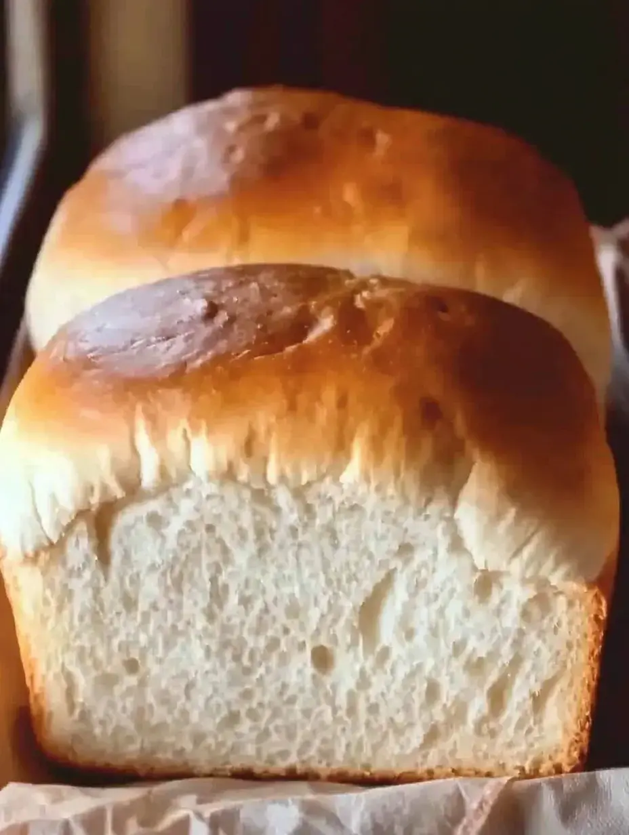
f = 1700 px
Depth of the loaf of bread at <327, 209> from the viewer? It's about 350 mm away.
